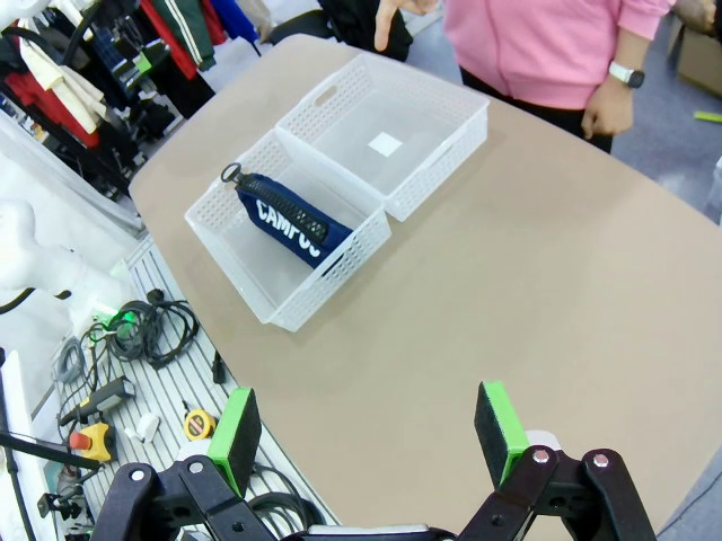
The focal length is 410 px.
The camera's distance to the spot at 129,209 is greater than its distance to the spot at 450,73 by 0.35 meters.
Relative to the camera, the spot at 484,272 sits at a depth of 0.49 meters.
In the depth comparison of the spot at 500,251 and the spot at 191,16, the closer one is the spot at 500,251.
